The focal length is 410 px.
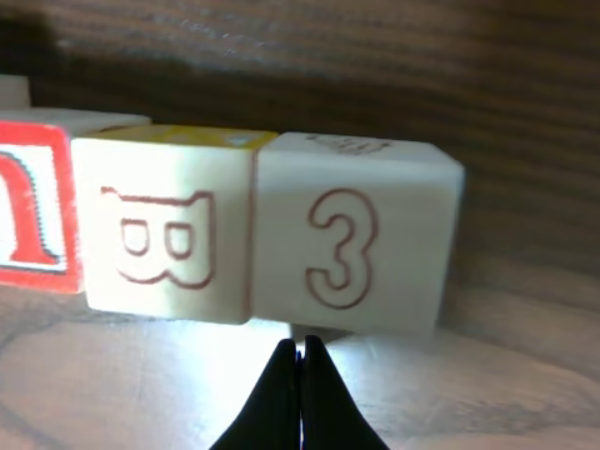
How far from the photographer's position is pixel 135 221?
0.214ft

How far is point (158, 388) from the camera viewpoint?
11.3 cm

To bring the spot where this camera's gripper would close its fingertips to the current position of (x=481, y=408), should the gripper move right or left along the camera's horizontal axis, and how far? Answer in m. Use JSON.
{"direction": "right", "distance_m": 0.048}

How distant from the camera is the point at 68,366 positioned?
115 mm

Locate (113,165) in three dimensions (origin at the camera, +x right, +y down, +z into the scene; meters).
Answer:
(-0.029, -0.009, 0.063)

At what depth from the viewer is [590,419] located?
0.100 metres

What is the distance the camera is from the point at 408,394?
10.4 cm

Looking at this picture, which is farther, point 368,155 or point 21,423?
point 21,423

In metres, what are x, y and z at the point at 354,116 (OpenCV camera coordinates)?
(0.011, -0.023, 0.085)

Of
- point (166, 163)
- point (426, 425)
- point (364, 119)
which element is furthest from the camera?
point (426, 425)

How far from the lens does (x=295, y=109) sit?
8.6 centimetres

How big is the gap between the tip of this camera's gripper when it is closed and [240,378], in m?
0.021

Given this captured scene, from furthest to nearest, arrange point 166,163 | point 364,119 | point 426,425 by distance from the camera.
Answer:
point 426,425, point 364,119, point 166,163

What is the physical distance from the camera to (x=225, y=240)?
6.4cm

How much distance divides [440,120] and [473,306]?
4.4 cm

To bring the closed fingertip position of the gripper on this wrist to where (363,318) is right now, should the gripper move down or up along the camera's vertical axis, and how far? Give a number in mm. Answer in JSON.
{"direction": "up", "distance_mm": 19}

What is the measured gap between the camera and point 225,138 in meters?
0.072

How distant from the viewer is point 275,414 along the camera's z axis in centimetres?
6.1

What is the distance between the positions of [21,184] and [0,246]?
0.044 ft

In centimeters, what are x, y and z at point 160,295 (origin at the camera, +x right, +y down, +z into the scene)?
(-2.4, 1.2, 6.8)

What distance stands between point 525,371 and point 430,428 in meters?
0.028

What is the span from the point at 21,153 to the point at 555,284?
0.109m

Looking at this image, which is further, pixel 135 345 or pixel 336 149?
pixel 135 345

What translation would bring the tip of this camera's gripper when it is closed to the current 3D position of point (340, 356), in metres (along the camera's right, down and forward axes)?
(0.012, -0.001, 0.008)

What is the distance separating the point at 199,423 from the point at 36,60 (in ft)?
0.334

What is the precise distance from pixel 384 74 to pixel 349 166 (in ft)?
0.107

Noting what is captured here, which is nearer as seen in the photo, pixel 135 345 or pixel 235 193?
pixel 235 193
